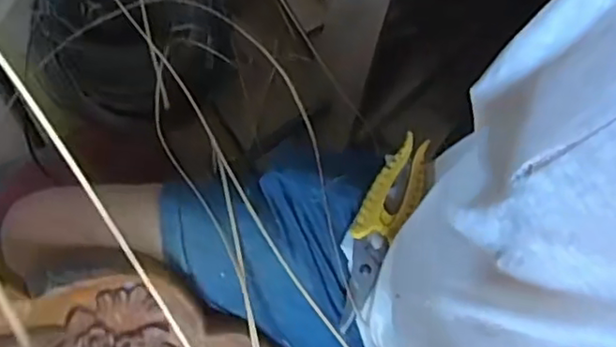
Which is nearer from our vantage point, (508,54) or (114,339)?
(508,54)

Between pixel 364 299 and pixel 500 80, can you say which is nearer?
pixel 500 80

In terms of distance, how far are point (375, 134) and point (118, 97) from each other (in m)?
0.392

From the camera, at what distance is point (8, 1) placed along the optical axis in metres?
1.012

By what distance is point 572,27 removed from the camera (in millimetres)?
280

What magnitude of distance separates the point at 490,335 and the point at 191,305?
0.857 ft

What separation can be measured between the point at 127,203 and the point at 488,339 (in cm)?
32.0

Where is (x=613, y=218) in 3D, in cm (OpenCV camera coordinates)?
(12.4, 1.8, 25.2)

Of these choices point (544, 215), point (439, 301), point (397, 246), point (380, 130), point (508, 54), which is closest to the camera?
point (544, 215)

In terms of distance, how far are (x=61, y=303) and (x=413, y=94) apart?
69.4 cm

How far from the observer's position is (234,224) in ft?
1.732

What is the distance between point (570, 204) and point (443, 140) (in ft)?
2.369

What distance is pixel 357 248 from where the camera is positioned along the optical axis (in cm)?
52.1

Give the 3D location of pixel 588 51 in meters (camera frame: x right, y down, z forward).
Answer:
(0.121, -0.053, 0.269)

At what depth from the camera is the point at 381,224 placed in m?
0.514

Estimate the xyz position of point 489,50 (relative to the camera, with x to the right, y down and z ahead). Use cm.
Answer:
(30.4, -20.6, 103.8)

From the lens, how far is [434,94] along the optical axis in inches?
39.87

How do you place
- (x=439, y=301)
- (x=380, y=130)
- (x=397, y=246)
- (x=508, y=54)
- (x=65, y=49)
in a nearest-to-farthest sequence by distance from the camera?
1. (x=508, y=54)
2. (x=439, y=301)
3. (x=397, y=246)
4. (x=65, y=49)
5. (x=380, y=130)

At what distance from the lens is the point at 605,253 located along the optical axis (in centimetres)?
26.1

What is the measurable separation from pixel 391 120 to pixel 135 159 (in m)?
0.423

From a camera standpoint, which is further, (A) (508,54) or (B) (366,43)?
(B) (366,43)

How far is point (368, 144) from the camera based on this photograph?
976 mm

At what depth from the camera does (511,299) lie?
32.3 cm
